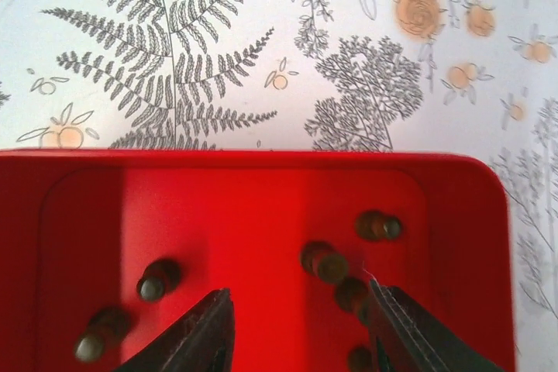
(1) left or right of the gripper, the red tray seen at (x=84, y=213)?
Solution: Left.
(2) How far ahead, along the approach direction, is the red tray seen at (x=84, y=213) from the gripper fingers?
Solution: 5 centimeters.
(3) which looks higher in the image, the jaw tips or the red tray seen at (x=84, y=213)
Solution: The red tray seen at (x=84, y=213).
